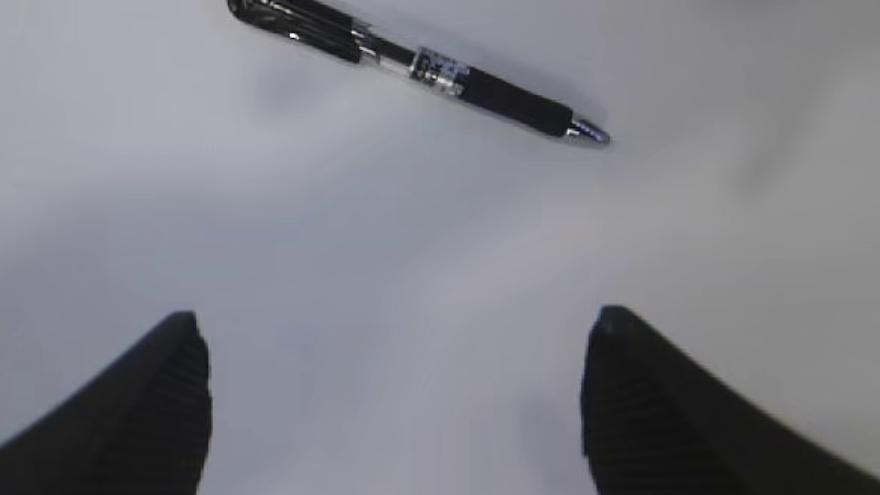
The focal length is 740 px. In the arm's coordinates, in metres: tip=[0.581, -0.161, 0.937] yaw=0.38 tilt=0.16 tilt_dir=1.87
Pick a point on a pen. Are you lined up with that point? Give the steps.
Pen: at (405, 64)
Where the gripper would land: (379, 138)
Gap right in the image ≈ 0.009 m
Gap up in the image ≈ 0.027 m
Image right, in the arm's axes = (cos(yaw), sin(yaw)) = (cos(0.38), sin(0.38)) = (0.929, 0.371)
Image up, in the arm's axes = (-sin(yaw), cos(yaw)) = (-0.371, 0.929)
Move = gap right * image right + gap up * image up = 0.009 * (0.929, 0.371) + 0.027 * (-0.371, 0.929) = (-0.002, 0.028) m
New position = tip + move = (0.581, -0.161) + (-0.002, 0.028) = (0.579, -0.133) m
Distance to move = sqrt((-0.002)^2 + 0.028^2) = 0.028 m
Lined up (within 0.02 m)? 0.028 >= 0.02, so no
